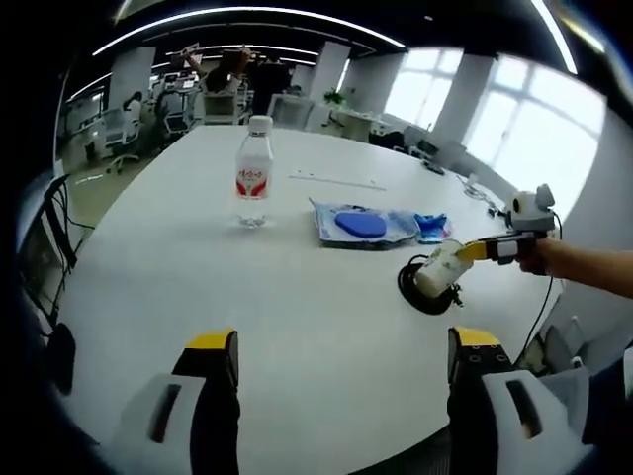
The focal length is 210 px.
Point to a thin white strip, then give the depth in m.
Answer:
[336,181], 0.552 m

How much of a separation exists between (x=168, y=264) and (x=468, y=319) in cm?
48.5

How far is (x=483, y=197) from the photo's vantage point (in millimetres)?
1094

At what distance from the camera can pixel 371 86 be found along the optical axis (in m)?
4.144

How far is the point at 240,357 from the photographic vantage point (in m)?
0.177

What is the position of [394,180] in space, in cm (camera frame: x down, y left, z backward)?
(-22.4, -20.4, -70.2)

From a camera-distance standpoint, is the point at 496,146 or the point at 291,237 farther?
the point at 496,146

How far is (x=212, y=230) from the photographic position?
0.298 metres

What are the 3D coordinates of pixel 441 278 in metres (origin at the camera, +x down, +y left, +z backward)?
(0.053, -0.159, -0.287)

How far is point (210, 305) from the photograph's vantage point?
209mm

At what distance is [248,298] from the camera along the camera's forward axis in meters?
0.234

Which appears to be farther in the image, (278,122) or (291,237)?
(278,122)

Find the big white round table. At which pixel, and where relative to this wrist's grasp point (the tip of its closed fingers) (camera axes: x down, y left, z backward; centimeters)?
(297, 327), offset (4.6, 4.3, -10.1)

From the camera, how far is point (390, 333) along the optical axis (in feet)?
0.817

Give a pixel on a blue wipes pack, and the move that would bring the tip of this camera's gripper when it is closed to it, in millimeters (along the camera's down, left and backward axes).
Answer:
(431, 227), offset (-91, -234, -348)

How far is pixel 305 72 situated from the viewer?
4.239 metres

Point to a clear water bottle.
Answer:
[253,184]

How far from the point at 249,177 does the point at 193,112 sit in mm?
2851

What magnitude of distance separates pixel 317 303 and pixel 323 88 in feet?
19.476

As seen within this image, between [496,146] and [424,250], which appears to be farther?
[496,146]

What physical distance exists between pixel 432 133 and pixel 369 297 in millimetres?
3365
